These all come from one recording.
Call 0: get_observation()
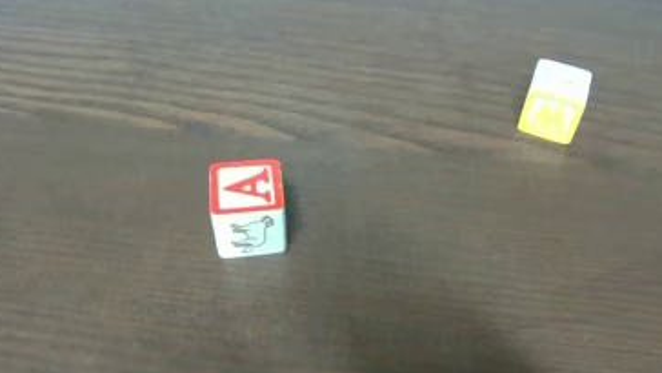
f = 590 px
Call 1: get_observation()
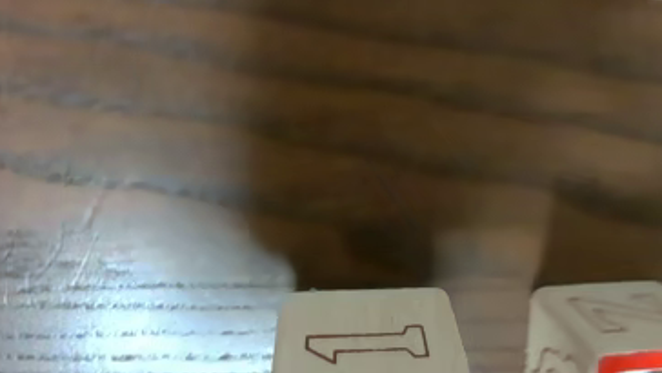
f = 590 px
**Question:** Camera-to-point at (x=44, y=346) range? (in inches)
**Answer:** 4.8 inches

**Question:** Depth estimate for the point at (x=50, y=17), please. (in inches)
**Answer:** 4.3 inches

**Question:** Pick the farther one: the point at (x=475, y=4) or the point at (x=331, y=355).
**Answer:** The point at (x=475, y=4)

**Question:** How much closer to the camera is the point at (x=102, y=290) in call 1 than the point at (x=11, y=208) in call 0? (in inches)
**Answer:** 6.2 inches

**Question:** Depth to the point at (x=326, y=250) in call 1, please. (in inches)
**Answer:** 4.8 inches

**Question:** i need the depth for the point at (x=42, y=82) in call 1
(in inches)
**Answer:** 4.4 inches

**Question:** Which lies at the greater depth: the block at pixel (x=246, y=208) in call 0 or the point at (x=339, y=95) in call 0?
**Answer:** The point at (x=339, y=95) in call 0

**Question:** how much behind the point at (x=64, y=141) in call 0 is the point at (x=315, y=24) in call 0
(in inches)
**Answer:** 3.2 inches

